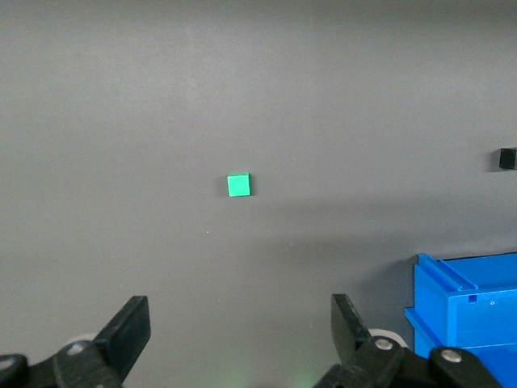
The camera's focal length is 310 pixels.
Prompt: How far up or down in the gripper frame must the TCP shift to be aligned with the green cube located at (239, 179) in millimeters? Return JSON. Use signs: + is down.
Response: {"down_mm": -59}

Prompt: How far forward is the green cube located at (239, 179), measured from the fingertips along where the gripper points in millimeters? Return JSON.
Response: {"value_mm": 382}

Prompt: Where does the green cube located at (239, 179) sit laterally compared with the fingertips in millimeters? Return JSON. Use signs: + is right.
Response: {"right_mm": -27}

